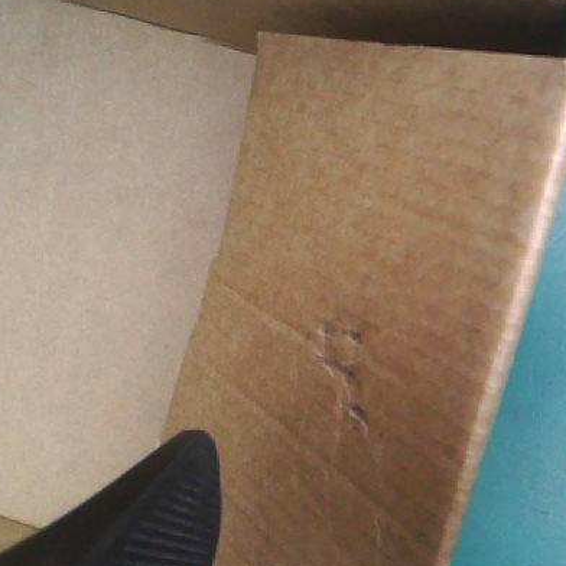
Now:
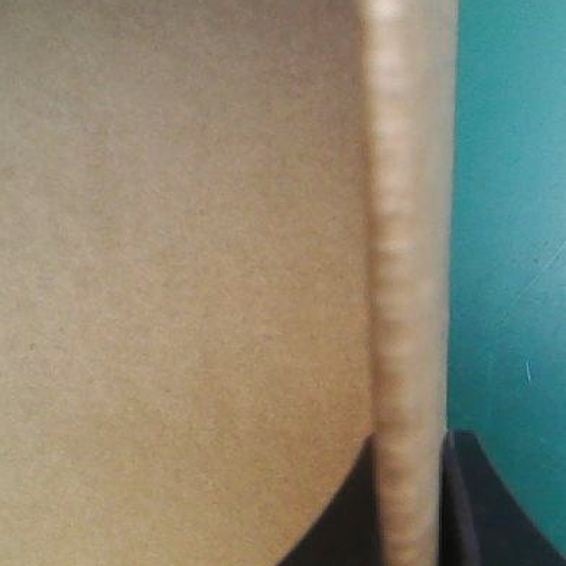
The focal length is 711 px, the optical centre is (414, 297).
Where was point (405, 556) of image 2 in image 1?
moved
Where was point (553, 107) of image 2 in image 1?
out of view
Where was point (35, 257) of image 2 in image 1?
out of view
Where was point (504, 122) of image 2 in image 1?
out of view
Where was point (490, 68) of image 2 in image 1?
out of view
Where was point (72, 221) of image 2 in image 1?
out of view
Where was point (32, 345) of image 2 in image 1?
out of view
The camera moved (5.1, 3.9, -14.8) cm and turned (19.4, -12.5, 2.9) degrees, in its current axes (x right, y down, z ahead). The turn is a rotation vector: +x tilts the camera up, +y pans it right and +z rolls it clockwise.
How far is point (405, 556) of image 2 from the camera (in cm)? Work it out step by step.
In image 1: it moved, so can't triangulate
Estimated depth ~ 8.5 cm
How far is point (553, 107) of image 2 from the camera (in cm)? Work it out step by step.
In image 1: out of view, so can't triangulate
Estimated depth ~ 37.3 cm
